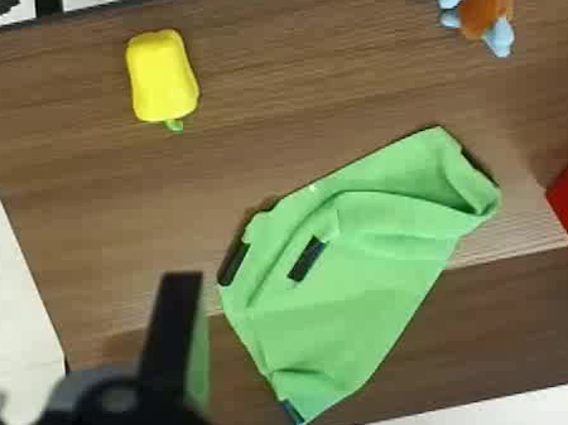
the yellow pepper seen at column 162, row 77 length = 7.0 centimeters
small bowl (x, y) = no small bowl in this image
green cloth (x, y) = column 355, row 262
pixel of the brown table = column 306, row 49
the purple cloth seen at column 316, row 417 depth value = not in this picture
